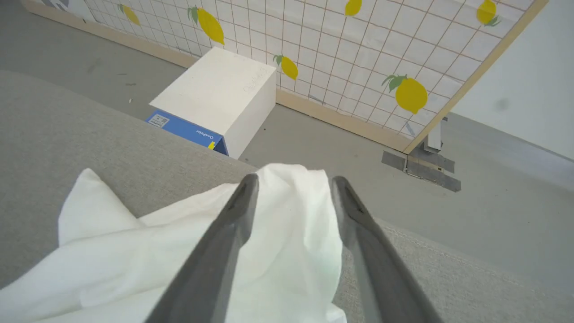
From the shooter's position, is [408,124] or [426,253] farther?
[408,124]

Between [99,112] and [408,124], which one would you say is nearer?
[99,112]

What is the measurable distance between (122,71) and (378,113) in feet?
3.024

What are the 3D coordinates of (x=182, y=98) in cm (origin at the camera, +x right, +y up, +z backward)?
(-27.1, 16.2, -57.2)

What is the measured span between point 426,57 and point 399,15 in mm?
108

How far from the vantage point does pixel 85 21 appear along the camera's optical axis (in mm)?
862

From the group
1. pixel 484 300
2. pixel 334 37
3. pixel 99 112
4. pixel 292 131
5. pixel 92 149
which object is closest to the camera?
pixel 484 300

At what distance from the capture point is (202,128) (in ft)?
1.711

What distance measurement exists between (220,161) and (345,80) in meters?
0.470

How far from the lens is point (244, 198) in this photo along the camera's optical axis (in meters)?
0.094

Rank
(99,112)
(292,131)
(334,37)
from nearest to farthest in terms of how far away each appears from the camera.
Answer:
(99,112) < (334,37) < (292,131)

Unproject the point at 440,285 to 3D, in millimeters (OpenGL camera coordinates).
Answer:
(136, -111, -189)

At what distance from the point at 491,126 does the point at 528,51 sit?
0.834 feet

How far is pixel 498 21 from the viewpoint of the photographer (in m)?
0.368

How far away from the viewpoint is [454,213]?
23.88 inches

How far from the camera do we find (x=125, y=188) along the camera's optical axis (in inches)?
7.96

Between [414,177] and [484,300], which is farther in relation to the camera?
[414,177]

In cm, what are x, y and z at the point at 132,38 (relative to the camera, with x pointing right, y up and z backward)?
(-59.6, 46.9, -82.9)

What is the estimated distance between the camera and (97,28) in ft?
2.836

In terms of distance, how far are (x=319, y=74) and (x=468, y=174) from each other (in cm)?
55.8

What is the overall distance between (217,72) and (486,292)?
0.693 m

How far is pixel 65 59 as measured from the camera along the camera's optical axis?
0.837 m

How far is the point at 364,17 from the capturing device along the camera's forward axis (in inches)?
18.01
